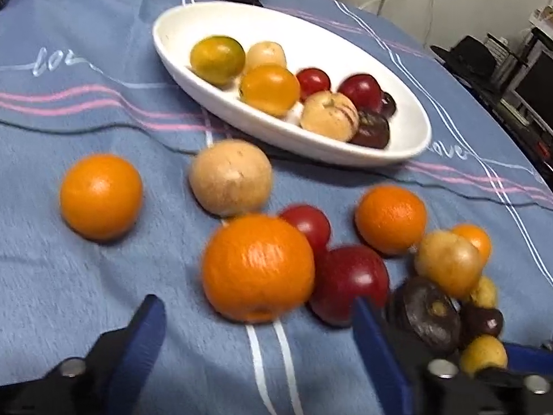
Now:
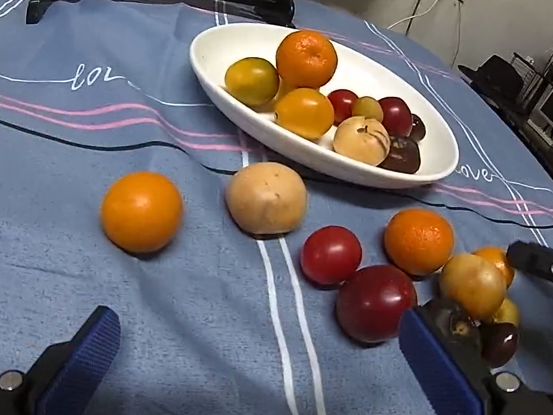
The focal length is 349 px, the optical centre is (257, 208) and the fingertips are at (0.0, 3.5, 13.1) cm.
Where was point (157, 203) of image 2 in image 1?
[117, 186]
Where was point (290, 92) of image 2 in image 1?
[255, 69]
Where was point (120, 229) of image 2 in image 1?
[79, 215]
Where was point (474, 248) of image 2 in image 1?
[449, 225]
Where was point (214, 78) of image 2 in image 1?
[177, 58]
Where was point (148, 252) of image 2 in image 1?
[108, 237]
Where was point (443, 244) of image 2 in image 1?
[416, 222]
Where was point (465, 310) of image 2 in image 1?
[441, 289]
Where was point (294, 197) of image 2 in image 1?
[259, 175]
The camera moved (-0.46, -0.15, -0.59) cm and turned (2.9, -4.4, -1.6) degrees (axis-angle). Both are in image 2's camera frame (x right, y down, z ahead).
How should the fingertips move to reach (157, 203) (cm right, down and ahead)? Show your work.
Same point in image 1: (117, 186)
Lens distortion: too large to triangulate
Depth by eye: about 14.6 cm
Right of the camera = (x - centre x) * depth / focal length = (157 - 257) * 14.6 / 349 = -4.2 cm
Down from the camera = (y - centre y) * depth / focal length = (203 - 208) * 14.6 / 349 = -0.2 cm
From the fingertips = (right, down, depth) - fingertips = (-4.2, -0.2, 14.6) - (0.0, 3.5, 13.1) = (-4.2, -3.7, 1.5) cm
Between the fingers? no
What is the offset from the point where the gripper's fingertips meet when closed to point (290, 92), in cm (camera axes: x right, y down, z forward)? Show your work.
Same point in image 1: (255, 69)
Lens distortion: small
With the camera's turn undone = (255, 69) rotated by (-2.9, 4.4, 1.6) degrees = (285, 89)
Parallax in x = 285 - 290 = -5 px, too small to triangulate
Depth by eye: about 23.6 cm
Right of the camera: about 2.4 cm
Down from the camera: about -8.2 cm
From the fingertips = (right, down, depth) - fingertips = (2.4, -8.2, 23.6) - (0.0, 3.5, 13.1) = (2.4, -11.7, 10.5) cm
Between the fingers? no
